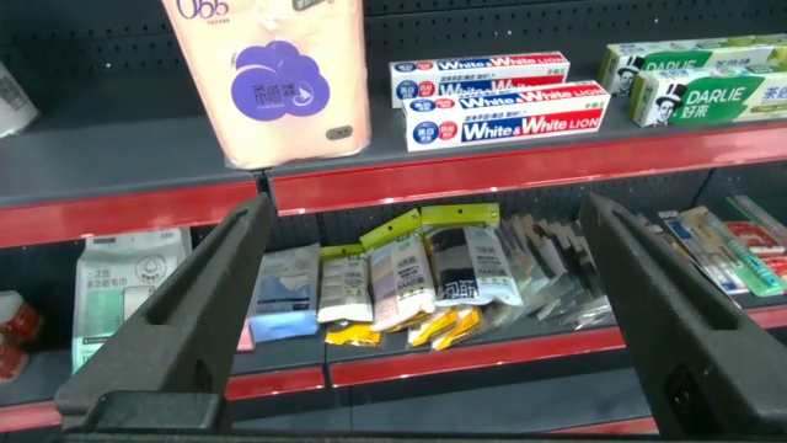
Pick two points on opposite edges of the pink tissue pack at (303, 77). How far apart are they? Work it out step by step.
Actual size ≈ 15.0 cm
Opposite edges: (196, 85), (366, 73)
Apparent size = √((366 − 196)² + (85 − 73)²) = 170 px
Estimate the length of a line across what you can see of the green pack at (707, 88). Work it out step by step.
Actual size ≈ 5.9 cm
Opposite edges: (706, 68), (709, 122)
Apparent size = √((709 − 706)² + (122 − 68)²) = 54 px
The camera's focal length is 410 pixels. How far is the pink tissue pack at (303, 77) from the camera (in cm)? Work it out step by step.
Distance from the camera = focal length × actual size ÷ apparent size = 410 × 15.0 ÷ 170 = 36.2 cm
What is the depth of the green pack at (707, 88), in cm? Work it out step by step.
Distance from the camera = focal length × actual size ÷ apparent size = 410 × 5.9 ÷ 54 = 44.8 cm
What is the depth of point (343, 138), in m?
0.403
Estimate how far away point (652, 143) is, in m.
0.435
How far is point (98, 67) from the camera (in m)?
0.587
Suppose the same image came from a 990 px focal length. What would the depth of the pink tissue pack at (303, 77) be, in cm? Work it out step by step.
Distance from the camera = focal length × actual size ÷ apparent size = 990 × 15.0 ÷ 170 = 87.4 cm
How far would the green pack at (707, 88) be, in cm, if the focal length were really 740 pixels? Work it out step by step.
Distance from the camera = focal length × actual size ÷ apparent size = 740 × 5.9 ÷ 54 = 80.9 cm
